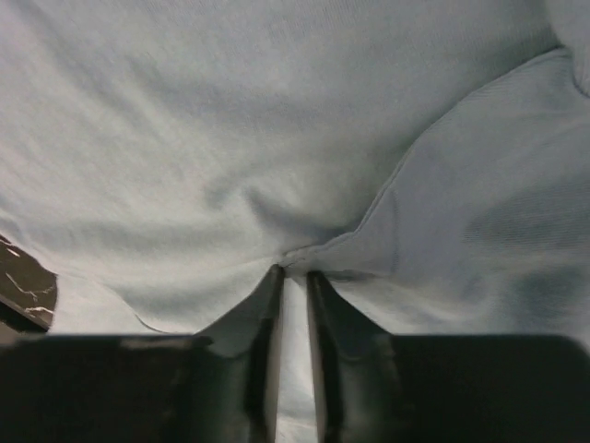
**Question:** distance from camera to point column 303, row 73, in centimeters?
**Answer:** 10 cm.

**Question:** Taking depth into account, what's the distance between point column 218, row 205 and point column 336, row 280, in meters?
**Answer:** 0.06 m.

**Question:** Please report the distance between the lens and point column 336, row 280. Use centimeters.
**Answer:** 15 cm.

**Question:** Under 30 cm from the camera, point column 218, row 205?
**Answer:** Yes.

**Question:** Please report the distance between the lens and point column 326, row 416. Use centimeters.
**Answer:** 6 cm.

